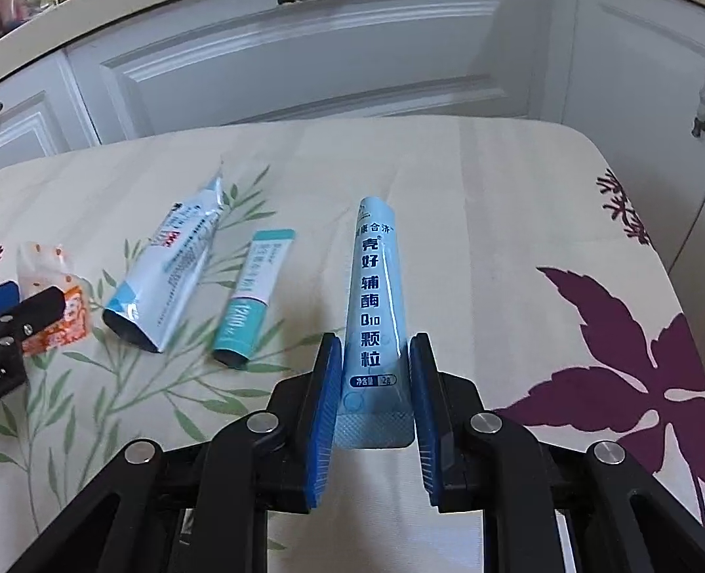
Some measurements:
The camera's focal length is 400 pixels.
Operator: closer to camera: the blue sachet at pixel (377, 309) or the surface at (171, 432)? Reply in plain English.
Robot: Between the surface at (171, 432) and the blue sachet at pixel (377, 309), the nearer to the camera turns out to be the blue sachet at pixel (377, 309).
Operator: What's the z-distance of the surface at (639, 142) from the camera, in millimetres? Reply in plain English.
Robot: Measured from the camera, the surface at (639, 142) is 472mm away.
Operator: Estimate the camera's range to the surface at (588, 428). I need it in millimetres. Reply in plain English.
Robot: The surface at (588, 428) sits 127mm from the camera.
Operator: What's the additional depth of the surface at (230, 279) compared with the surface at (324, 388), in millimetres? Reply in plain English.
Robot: The camera's distance to the surface at (230, 279) is greater than its distance to the surface at (324, 388) by 110mm.
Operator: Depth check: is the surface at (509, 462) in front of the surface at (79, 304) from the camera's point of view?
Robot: yep
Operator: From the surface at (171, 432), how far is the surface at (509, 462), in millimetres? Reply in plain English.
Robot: Between the surface at (171, 432) and the surface at (509, 462), the distance is 136mm.
